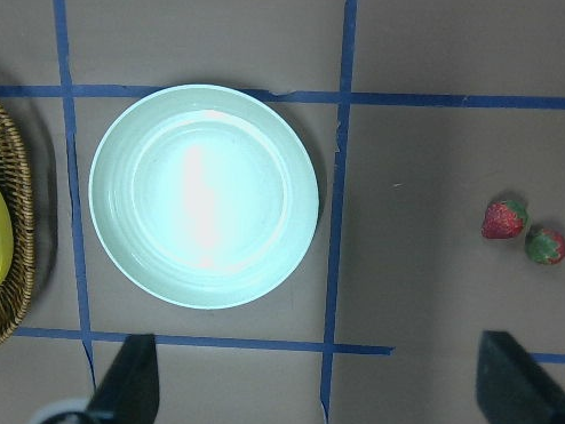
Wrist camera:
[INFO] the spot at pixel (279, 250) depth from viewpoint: 47.6 cm
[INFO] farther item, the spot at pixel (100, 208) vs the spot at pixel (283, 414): the spot at pixel (283, 414)
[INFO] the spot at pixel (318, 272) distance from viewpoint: 49.4 cm
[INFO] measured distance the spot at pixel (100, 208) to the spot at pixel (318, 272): 20.3 cm
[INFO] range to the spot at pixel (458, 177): 46.4 cm
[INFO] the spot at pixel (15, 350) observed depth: 53.2 cm
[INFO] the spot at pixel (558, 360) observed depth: 50.7 cm
